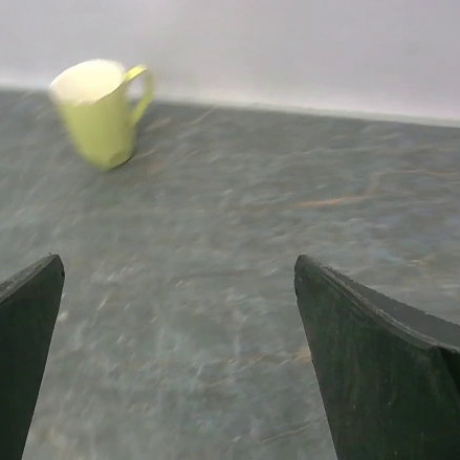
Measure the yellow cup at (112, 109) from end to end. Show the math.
True size: about 11.7 cm
Edge pixels: (88, 61), (133, 151)
Size in pixels = sqrt((133 - 88)^2 + (151 - 61)^2) = 101 px
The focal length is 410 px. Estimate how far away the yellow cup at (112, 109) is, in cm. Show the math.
Depth = focal length * true size / size in pixels = 410 * 11.7 / 101 = 47.5 cm
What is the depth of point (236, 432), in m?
0.32
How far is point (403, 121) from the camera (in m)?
0.54
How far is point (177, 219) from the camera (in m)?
0.46
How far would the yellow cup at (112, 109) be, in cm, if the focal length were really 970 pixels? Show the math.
Depth = focal length * true size / size in pixels = 970 * 11.7 / 101 = 112.4 cm
